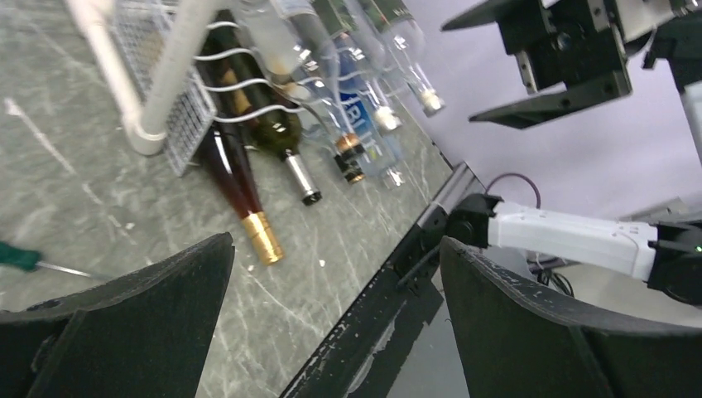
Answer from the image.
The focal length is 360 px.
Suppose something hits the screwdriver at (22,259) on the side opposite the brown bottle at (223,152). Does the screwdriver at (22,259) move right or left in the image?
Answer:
right
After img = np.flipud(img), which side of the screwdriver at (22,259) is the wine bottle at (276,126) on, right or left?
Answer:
right
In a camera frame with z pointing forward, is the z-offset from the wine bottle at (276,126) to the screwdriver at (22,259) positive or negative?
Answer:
negative
